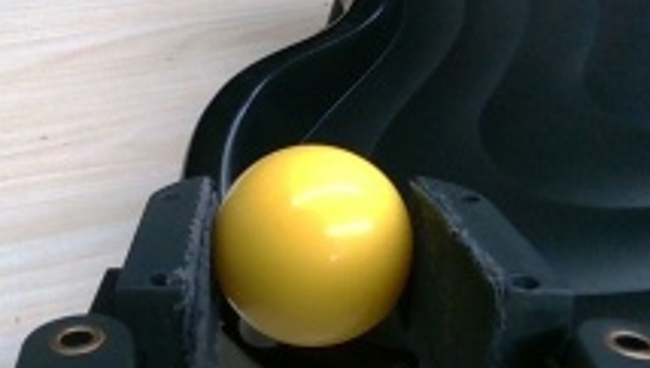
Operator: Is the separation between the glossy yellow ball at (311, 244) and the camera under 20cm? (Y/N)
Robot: Y
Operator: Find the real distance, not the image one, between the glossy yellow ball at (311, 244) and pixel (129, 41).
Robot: ~28.3cm
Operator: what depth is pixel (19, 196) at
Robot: ~25.7cm
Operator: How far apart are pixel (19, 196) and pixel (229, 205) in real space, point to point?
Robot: ~19.2cm
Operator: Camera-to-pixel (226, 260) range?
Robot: ~9.5cm
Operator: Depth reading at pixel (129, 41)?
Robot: ~34.2cm
